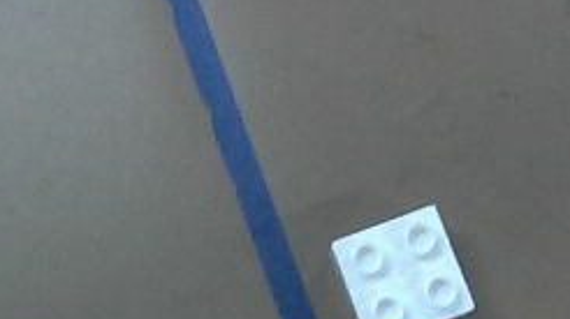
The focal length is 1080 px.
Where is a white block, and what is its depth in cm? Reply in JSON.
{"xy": [399, 266], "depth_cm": 30.4}
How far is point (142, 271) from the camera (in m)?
0.326
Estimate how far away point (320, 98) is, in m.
0.332
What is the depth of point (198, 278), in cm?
32.5
